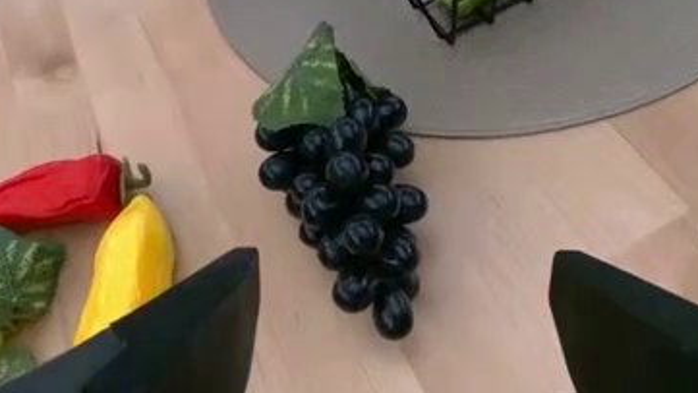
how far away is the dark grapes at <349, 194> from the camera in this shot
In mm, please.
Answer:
about 256 millimeters
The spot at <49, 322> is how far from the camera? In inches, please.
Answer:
about 12.3 inches
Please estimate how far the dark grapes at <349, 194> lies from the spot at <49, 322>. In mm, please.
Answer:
about 171 millimeters
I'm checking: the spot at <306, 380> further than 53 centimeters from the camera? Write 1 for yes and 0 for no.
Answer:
0
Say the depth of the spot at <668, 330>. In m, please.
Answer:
about 0.075 meters
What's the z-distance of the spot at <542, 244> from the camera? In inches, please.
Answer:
about 11.0 inches
